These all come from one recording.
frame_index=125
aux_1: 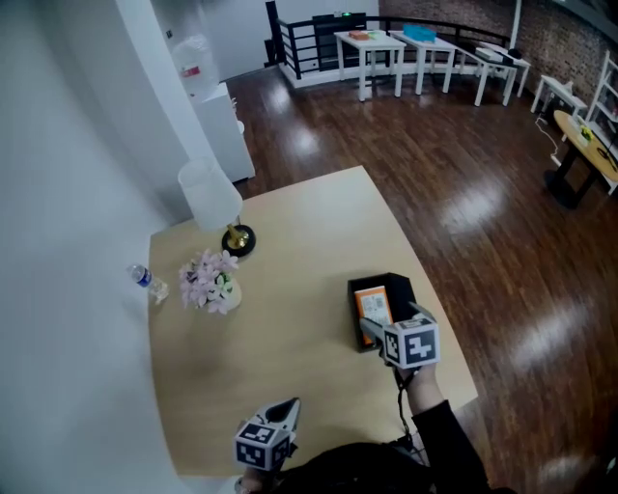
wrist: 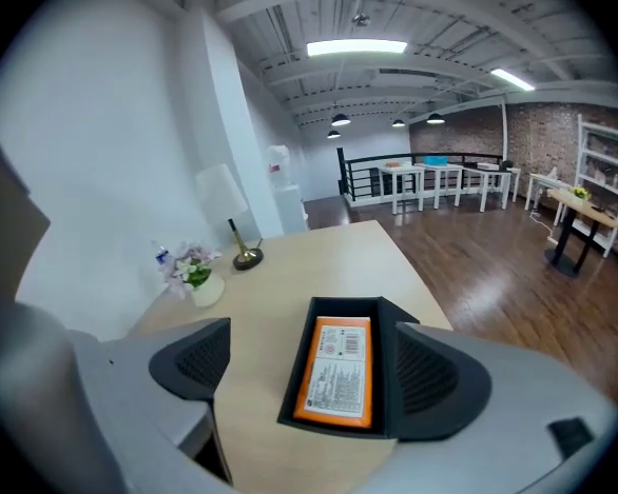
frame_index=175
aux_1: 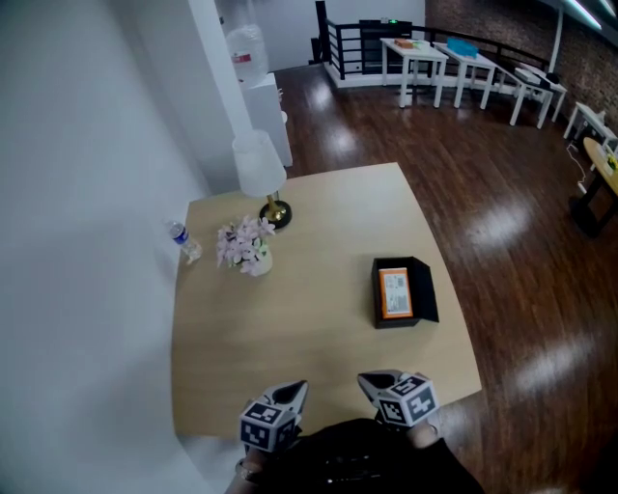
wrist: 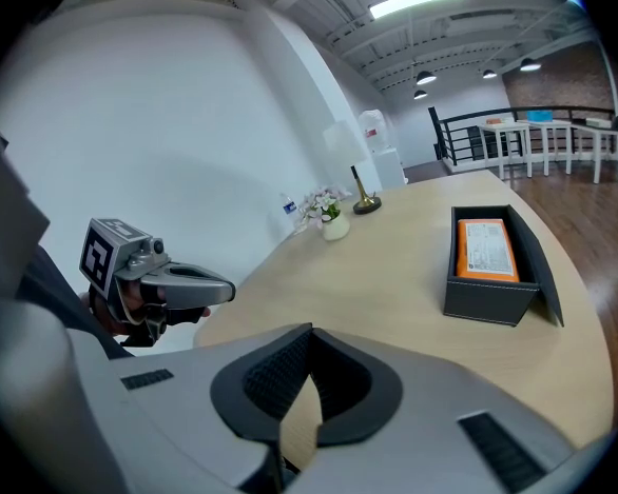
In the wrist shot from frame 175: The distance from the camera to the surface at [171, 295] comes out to 6 inches.
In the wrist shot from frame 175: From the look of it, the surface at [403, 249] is 15 inches from the camera.
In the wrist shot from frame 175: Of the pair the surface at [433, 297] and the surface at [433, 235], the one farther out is the surface at [433, 235].
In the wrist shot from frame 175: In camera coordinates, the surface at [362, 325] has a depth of 11 inches.
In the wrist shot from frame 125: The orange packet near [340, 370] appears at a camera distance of 7 inches.
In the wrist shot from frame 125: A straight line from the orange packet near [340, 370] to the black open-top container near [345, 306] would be 5 inches long.
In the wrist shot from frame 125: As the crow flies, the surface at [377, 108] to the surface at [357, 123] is 32 inches.
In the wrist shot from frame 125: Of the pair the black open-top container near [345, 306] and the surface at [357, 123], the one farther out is the surface at [357, 123].
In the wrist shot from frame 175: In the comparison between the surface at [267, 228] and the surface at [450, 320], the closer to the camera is the surface at [450, 320].
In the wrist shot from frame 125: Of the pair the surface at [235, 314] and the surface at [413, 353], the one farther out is the surface at [235, 314].
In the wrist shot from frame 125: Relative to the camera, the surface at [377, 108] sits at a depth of 156 inches.
